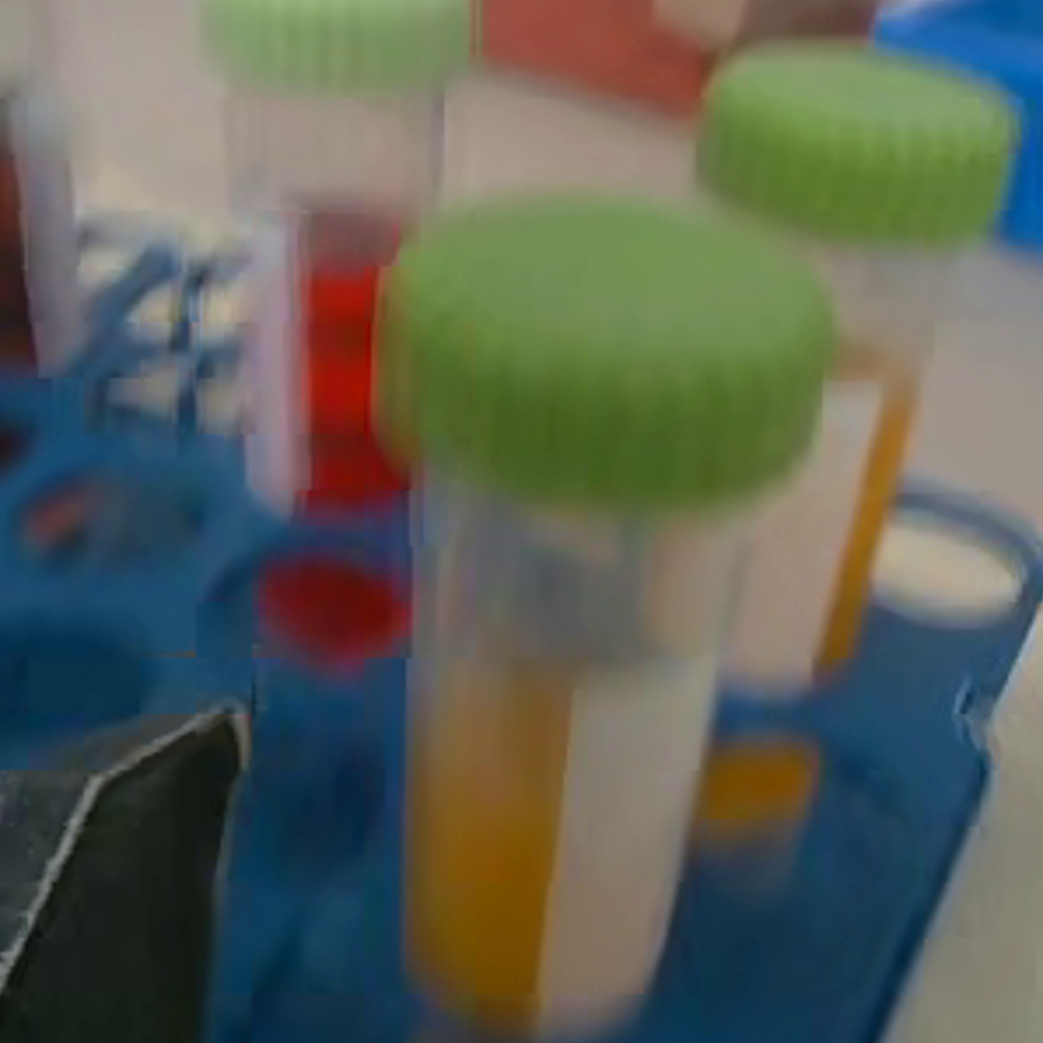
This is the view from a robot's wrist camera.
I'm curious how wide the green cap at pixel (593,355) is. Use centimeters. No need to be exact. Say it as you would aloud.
Three centimetres.
